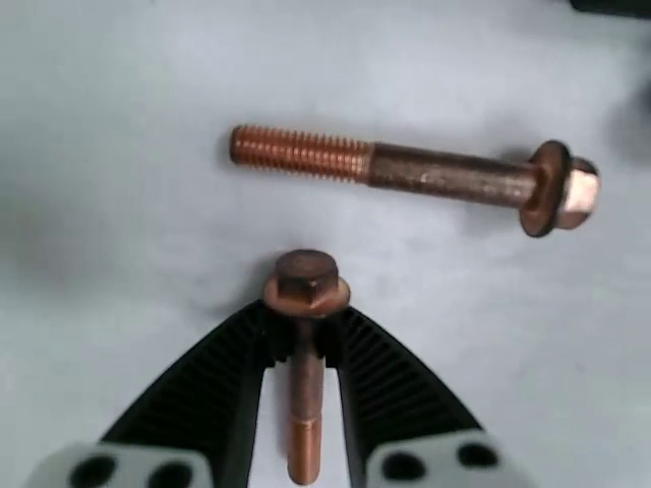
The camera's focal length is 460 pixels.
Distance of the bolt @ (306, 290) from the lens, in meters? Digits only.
0.101
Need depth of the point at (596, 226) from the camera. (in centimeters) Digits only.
11.1
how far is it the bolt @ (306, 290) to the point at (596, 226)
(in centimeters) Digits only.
7.2
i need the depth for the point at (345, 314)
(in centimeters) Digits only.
11.1
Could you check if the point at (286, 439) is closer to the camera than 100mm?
no
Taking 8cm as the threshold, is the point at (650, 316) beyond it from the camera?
yes
